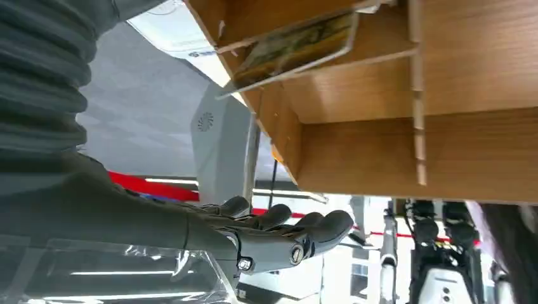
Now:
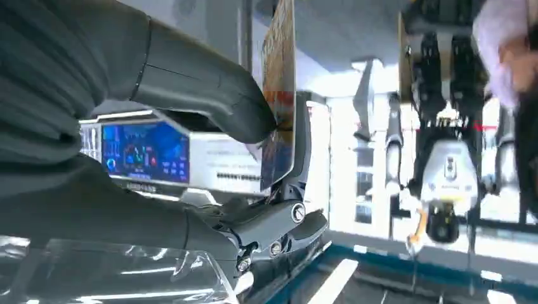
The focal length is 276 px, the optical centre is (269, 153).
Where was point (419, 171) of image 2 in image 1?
[415, 294]
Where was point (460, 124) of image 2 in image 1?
[454, 249]
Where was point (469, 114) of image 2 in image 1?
[462, 243]
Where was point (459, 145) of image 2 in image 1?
[454, 274]
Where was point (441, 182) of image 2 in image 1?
out of view
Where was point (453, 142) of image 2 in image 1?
[448, 270]
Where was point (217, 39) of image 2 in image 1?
[227, 154]
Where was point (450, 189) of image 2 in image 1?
out of view
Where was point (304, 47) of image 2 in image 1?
hidden
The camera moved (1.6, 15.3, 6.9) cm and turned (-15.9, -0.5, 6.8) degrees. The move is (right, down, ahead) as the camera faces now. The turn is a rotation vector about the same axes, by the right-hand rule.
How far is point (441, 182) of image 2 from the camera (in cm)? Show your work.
Same point in image 1: out of view, so can't triangulate
Depth ≈ 150.0 cm
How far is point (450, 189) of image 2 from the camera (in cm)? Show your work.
Same point in image 1: out of view, so can't triangulate
Depth ≈ 148.8 cm
